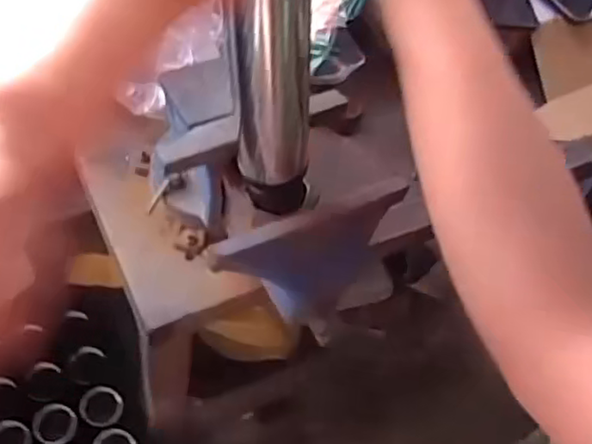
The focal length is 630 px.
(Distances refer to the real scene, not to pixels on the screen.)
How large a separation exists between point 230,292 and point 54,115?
511mm

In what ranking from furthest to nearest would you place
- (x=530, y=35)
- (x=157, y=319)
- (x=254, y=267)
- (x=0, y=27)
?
(x=530, y=35) → (x=0, y=27) → (x=157, y=319) → (x=254, y=267)

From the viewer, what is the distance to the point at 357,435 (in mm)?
1375

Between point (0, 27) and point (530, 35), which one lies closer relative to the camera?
point (0, 27)

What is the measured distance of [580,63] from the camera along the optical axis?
1.043 metres

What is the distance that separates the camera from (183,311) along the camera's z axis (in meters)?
0.682

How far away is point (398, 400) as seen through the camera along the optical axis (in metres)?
1.404

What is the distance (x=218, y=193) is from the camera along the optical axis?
2.186ft

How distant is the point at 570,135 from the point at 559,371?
2.569 ft

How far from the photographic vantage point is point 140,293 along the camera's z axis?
26.56 inches

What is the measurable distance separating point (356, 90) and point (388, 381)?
744 mm

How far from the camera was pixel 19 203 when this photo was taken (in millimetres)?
200

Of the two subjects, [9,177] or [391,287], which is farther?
[391,287]

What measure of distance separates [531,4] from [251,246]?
725 millimetres

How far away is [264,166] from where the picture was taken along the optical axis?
22.68 inches

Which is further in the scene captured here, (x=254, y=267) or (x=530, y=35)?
(x=530, y=35)

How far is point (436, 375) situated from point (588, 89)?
26.83 inches

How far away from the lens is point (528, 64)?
0.953 meters

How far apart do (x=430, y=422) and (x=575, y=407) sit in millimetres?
1162

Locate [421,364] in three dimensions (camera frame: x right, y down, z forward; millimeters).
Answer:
(265, 307, 1428)

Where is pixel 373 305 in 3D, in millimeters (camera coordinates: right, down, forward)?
(170, 189, 1484)

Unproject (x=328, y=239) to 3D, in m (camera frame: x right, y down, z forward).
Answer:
(0.027, 0.015, 0.570)

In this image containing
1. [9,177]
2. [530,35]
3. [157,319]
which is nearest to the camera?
[9,177]
